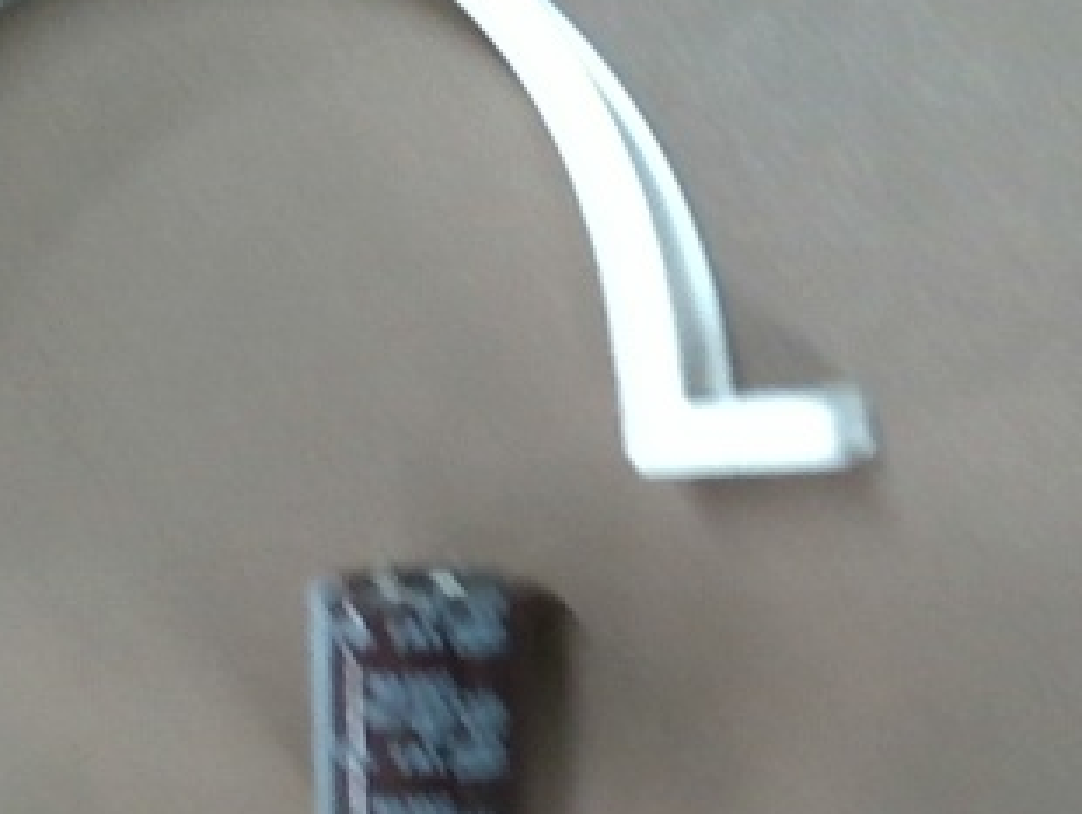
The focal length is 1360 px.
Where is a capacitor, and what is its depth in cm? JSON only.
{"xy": [420, 752], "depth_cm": 18.0}
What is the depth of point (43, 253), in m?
0.21
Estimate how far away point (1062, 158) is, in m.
0.17
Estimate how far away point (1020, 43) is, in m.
0.17
